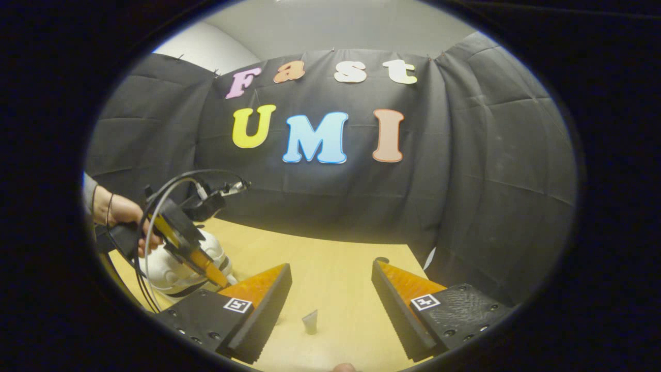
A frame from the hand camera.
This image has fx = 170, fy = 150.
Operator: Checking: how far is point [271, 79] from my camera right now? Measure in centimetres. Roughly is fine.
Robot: 81 centimetres.
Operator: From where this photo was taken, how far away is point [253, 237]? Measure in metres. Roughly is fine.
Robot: 0.63 metres.
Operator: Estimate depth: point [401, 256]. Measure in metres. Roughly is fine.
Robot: 0.54 metres.
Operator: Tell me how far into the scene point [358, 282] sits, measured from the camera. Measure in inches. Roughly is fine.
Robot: 16 inches.
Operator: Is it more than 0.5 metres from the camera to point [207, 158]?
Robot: Yes.
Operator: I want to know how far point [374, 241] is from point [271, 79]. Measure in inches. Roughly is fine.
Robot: 51 inches.
